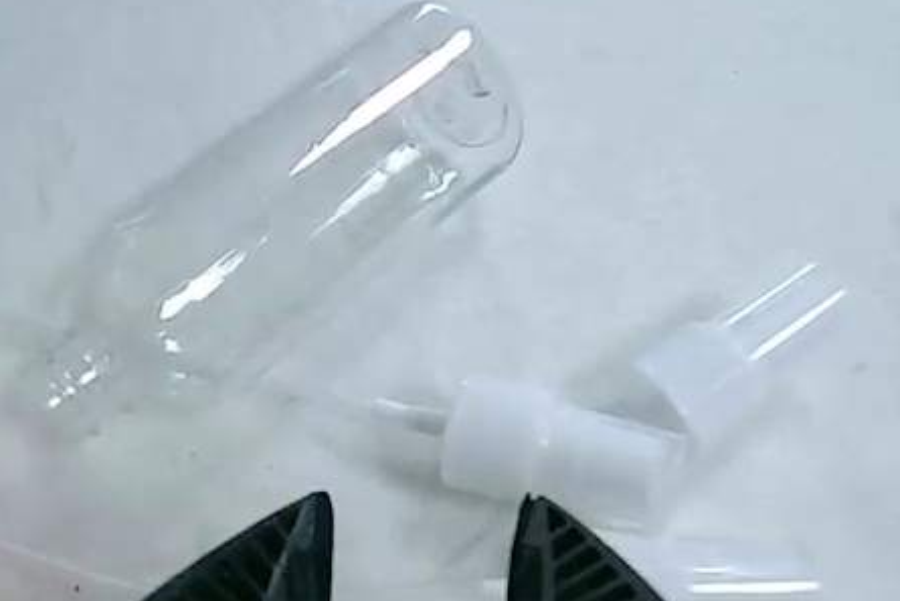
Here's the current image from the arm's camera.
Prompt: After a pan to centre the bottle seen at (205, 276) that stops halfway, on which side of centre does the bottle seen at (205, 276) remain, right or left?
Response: Left.

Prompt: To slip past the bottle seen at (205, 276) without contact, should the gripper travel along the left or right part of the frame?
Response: Right.

